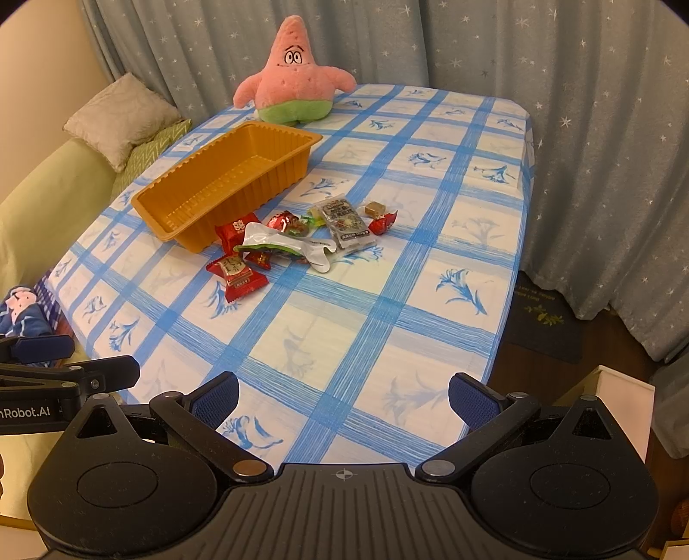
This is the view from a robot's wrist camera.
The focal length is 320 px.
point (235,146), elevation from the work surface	0.035 m.
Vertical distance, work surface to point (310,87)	0.089 m.
